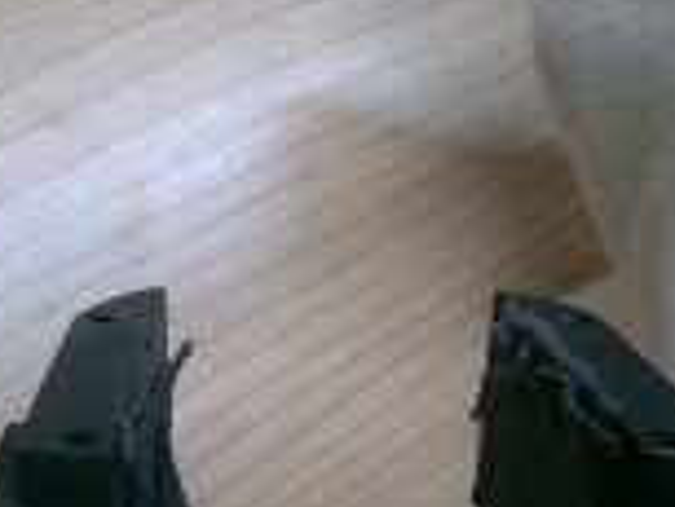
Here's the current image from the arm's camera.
how far away is the point at (659, 257) from the camera in this shot
Give it in m. Roughly is fine. -> The depth is 0.14 meters.
Is the point at (11, 213) nearer to the camera than the point at (447, 394), or the other way round? -> The point at (11, 213) is closer to the camera.
Camera-to-point at (381, 301) range, in m? Roughly is fine. -> The depth is 0.17 meters.
What's the distance from my viewpoint to the point at (341, 222), in m? Roughly is fine. -> Close to 0.17 meters.
Nearer to camera: the point at (513, 19), or the point at (403, 390)? -> The nearer one is the point at (403, 390).
Find the distance between the point at (513, 19) and the point at (447, 394). Give it in m. Roughly is fine. -> Straight line: 0.08 meters.
